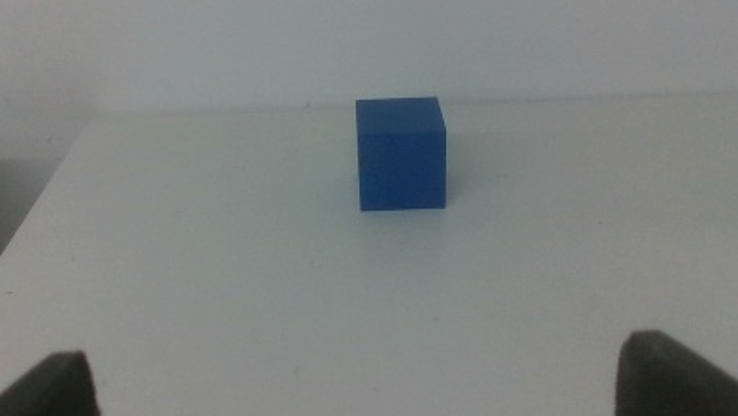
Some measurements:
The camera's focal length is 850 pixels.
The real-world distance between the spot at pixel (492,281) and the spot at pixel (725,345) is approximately 11.1 cm.
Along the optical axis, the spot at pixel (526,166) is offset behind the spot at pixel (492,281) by 11.3 cm.
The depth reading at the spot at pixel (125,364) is 39.1 cm.
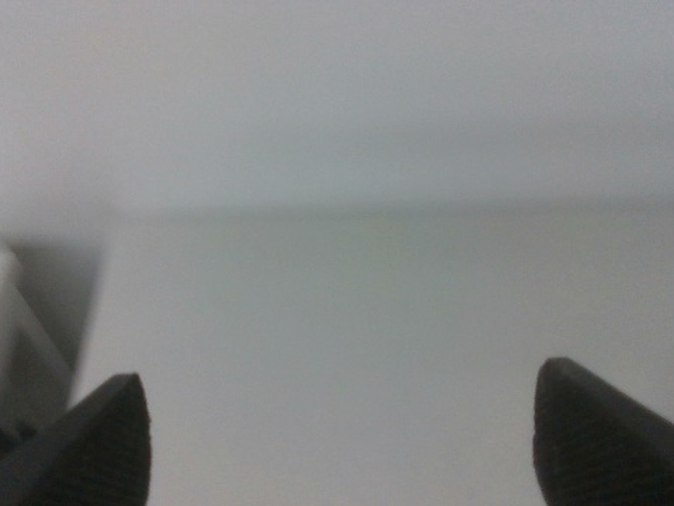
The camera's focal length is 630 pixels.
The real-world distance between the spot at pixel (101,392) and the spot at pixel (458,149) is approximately 52.3 cm.
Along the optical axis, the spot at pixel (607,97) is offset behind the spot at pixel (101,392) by 44.2 cm.
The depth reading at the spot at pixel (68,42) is 51.1 cm.
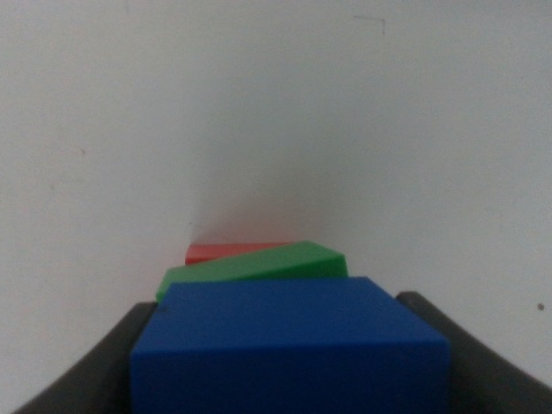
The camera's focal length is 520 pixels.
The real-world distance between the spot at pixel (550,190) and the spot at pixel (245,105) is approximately 14.7 cm.
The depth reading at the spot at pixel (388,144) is 23.6 cm.
